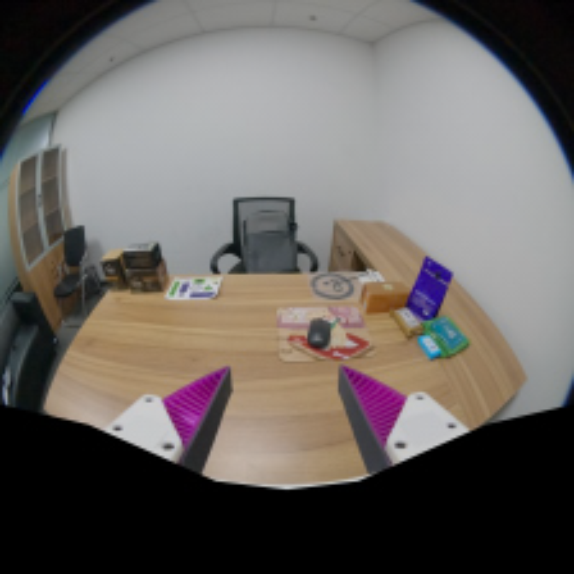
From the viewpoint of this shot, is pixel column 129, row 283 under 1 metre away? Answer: Yes
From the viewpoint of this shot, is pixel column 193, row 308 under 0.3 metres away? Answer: No
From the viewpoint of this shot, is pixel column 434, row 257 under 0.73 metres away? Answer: No
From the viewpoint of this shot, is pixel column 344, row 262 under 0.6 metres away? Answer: No
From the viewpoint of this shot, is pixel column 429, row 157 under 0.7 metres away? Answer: No
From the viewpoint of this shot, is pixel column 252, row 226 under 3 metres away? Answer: Yes
